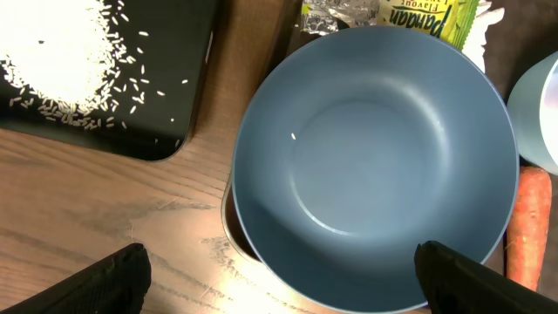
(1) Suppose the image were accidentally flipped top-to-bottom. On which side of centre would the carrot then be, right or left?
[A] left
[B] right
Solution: B
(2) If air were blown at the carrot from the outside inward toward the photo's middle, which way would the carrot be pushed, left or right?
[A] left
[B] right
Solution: A
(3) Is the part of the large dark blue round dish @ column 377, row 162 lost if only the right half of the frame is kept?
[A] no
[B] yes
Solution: A
